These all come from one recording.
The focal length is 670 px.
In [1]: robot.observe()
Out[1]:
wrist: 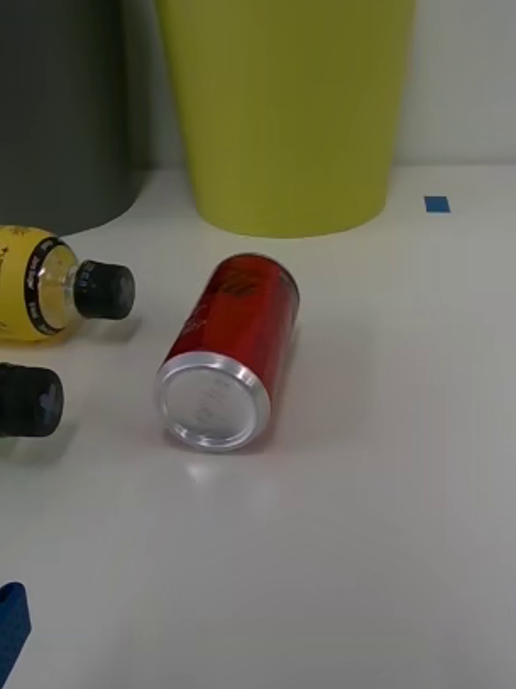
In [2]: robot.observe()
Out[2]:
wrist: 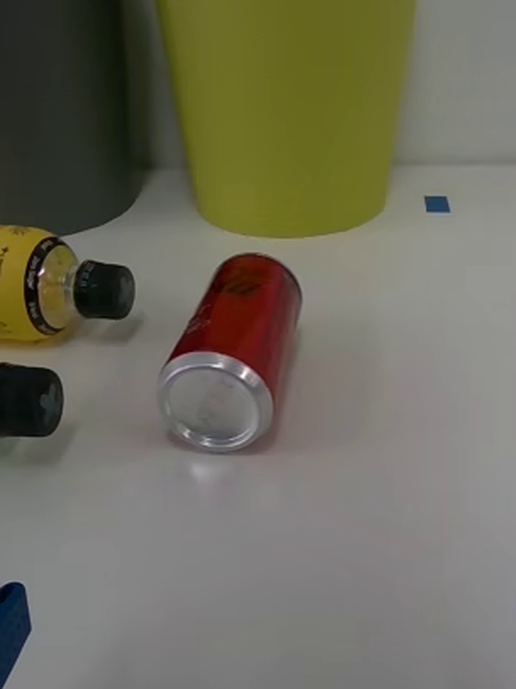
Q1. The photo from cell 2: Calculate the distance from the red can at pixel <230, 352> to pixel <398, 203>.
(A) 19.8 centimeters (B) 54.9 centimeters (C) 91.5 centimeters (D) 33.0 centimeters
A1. (D)

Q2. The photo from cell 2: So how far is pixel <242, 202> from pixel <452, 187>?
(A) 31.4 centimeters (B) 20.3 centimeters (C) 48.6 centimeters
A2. (B)

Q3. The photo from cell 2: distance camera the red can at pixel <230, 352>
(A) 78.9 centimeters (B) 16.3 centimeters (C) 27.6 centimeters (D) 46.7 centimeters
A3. (C)

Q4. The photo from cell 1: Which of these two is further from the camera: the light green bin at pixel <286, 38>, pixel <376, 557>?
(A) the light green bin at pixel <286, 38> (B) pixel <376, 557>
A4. (A)

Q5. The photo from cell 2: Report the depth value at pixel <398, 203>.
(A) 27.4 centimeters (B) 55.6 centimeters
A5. (B)

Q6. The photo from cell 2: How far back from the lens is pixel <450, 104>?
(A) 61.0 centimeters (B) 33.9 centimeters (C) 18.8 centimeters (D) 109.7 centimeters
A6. (A)

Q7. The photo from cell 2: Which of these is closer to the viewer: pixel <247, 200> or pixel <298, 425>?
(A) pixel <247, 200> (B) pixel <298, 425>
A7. (B)

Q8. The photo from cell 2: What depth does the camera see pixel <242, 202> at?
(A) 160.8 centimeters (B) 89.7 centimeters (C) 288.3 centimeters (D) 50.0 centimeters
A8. (D)

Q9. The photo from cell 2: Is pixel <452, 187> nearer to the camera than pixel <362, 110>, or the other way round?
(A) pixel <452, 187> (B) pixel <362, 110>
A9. (B)

